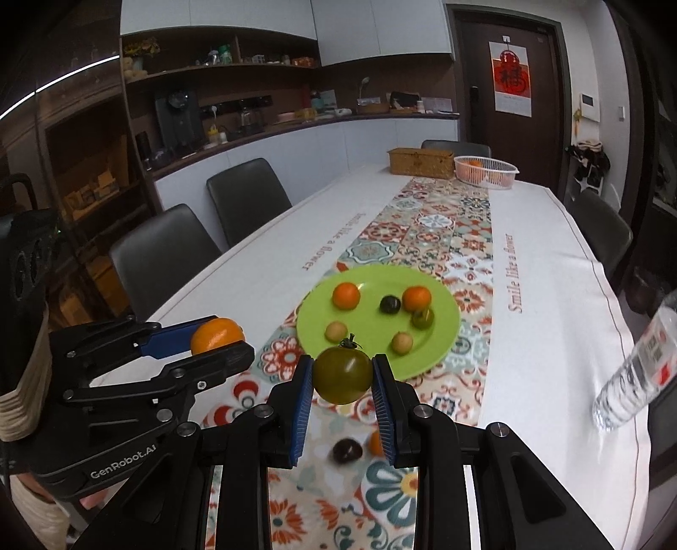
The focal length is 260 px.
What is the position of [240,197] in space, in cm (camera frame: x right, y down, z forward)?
(-45.1, -41.2, 103.5)

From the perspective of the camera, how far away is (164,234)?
0.744 metres

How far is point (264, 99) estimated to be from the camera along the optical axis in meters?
1.489

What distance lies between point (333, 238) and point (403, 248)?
16.2cm

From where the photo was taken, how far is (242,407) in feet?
0.895

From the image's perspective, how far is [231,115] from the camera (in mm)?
1309

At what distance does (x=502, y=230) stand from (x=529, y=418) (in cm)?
46.0

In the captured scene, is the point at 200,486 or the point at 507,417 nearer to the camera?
the point at 200,486

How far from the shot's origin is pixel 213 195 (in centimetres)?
94.2

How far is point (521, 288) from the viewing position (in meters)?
0.365

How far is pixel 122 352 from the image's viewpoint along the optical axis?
0.375 feet

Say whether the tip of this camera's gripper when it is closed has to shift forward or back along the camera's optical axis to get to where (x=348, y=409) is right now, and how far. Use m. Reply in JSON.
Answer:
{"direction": "forward", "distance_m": 0.131}

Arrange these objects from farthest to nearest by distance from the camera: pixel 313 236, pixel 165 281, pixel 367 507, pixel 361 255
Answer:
1. pixel 165 281
2. pixel 313 236
3. pixel 361 255
4. pixel 367 507

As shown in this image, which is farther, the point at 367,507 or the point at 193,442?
the point at 367,507

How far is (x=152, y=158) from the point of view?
75.4 centimetres

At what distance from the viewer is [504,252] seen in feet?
1.481

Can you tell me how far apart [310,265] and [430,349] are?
0.952ft

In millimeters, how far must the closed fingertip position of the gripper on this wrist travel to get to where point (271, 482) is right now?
182

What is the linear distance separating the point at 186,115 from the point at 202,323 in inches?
59.57

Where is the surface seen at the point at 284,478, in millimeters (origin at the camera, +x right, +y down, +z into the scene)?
(-57, 183, 204)

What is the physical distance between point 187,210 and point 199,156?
29.3 cm

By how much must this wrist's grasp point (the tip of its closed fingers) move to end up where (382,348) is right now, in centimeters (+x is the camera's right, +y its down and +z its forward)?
(4.8, 3.4, 18.6)

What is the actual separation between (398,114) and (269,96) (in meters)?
0.983

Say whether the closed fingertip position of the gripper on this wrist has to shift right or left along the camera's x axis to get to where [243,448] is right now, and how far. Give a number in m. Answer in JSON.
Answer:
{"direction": "left", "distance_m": 0.028}

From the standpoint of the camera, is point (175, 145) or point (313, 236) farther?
point (175, 145)

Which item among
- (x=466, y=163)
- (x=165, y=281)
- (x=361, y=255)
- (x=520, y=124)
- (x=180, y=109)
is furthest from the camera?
(x=520, y=124)

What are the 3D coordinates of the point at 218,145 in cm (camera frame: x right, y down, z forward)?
(-57.1, -67.0, 96.7)
